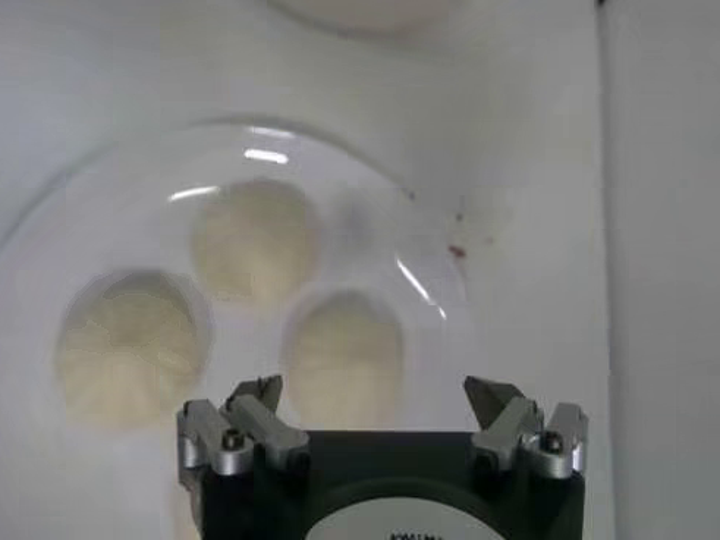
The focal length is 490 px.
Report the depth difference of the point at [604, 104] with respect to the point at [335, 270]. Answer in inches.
4.6 inches

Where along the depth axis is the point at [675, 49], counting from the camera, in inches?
17.1 inches

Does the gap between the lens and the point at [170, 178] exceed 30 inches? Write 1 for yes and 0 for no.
0

